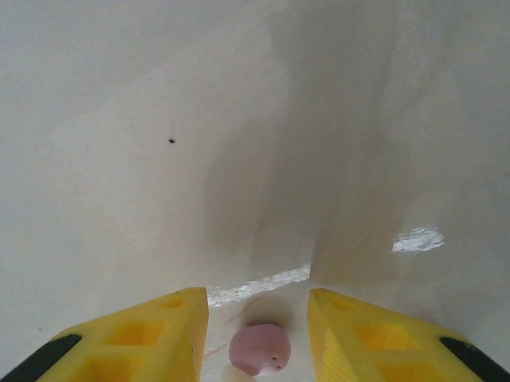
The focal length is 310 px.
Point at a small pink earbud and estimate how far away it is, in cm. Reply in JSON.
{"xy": [260, 348], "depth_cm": 10.2}
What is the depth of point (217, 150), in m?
0.087
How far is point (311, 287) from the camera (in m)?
0.099
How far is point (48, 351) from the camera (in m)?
0.058
